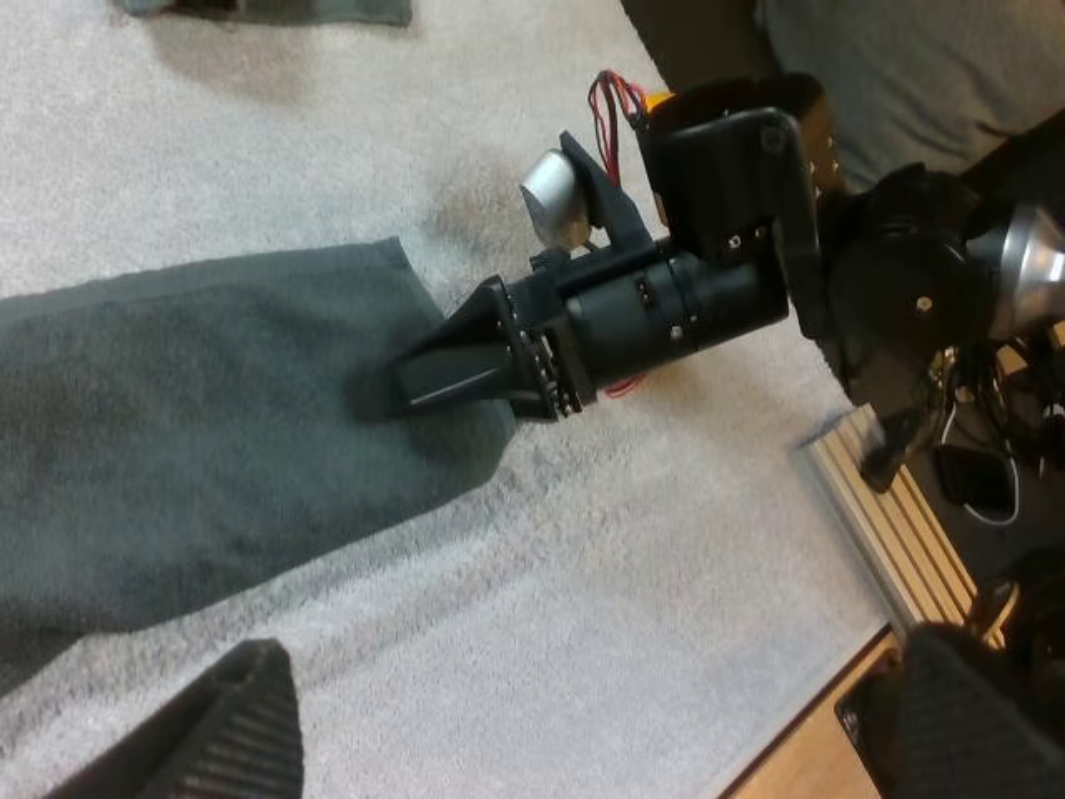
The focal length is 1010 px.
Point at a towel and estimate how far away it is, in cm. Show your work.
Location: (200, 416)
Edges: (137, 275), (267, 580)
Size in pixels = √((267 - 137)² + (580 - 275)²) = 332 px
Real size ≈ 14.4 cm
Distance = focal length · real size / size in pixels = 1010 · 14.4 / 332 = 43.8 cm
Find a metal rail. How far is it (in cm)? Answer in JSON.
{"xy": [899, 531], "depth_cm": 66.5}
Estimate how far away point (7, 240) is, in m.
0.415
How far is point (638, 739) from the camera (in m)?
0.507
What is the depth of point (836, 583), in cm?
64.0
